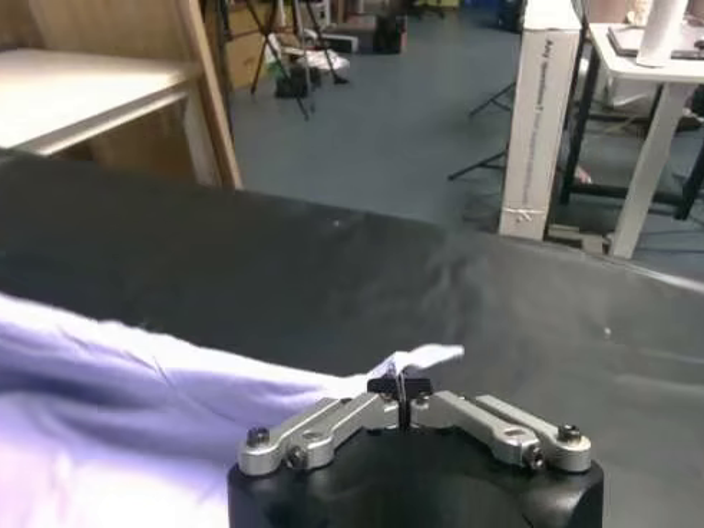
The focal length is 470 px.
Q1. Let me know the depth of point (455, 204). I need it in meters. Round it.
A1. 2.23 meters

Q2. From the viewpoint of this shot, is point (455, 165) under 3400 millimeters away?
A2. Yep

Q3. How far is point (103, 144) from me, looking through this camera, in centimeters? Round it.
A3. 162 centimeters

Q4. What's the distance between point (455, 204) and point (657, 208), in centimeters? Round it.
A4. 91 centimeters

